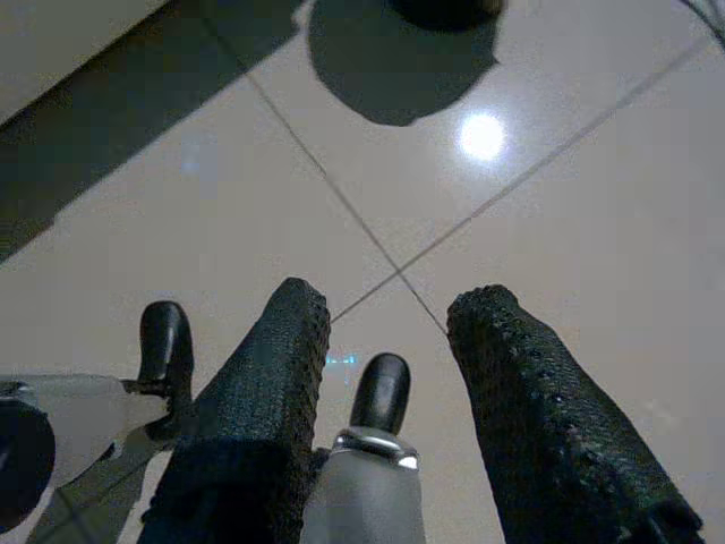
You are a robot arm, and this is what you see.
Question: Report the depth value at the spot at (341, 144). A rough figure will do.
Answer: Roughly 69 centimetres

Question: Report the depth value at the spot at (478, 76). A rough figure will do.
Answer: Roughly 69 centimetres

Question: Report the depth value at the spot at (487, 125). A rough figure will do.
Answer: Roughly 68 centimetres

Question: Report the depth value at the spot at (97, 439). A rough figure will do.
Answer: Roughly 40 centimetres

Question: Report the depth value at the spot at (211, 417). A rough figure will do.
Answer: Roughly 6 centimetres

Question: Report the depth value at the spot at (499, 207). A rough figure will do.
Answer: Roughly 67 centimetres

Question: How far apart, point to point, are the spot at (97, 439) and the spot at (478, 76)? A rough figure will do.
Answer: Roughly 67 centimetres

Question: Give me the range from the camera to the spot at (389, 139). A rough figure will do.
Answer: Roughly 68 centimetres

